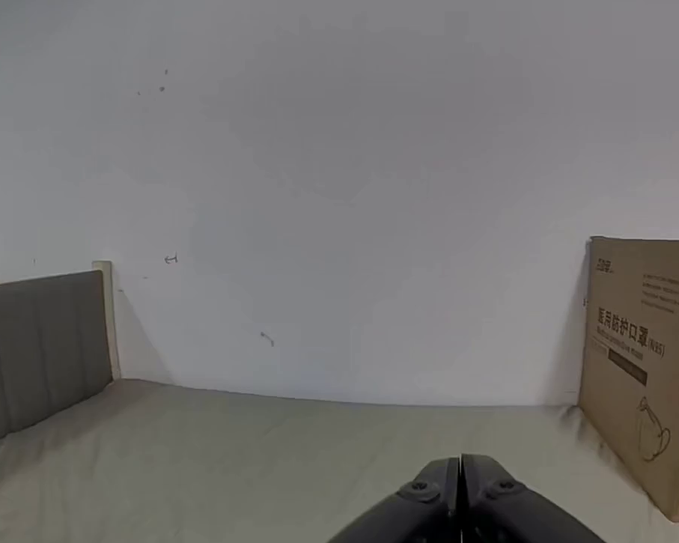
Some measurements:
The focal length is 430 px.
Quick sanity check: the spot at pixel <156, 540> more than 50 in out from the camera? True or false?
False
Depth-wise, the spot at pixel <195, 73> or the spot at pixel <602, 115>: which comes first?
The spot at pixel <602, 115>
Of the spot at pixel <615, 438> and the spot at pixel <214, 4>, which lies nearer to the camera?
The spot at pixel <615, 438>
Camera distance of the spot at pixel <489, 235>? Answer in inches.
43.6 in
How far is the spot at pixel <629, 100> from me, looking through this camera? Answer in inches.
38.2 in
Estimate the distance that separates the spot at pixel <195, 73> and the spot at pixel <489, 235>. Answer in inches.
41.7 in
